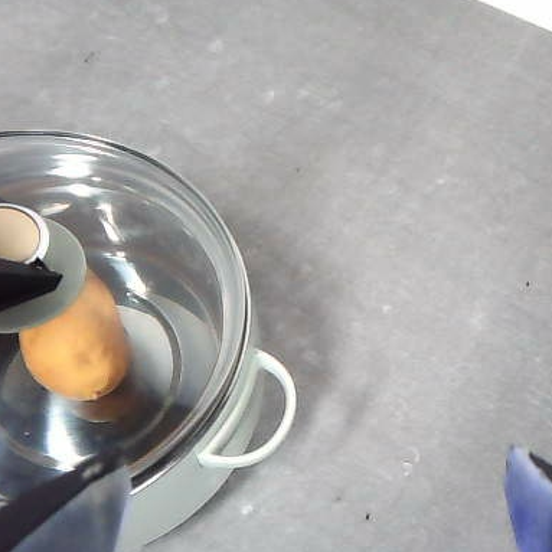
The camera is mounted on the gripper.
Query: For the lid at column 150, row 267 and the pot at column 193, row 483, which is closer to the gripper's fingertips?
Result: the pot
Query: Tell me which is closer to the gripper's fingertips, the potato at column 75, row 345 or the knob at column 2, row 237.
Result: the knob
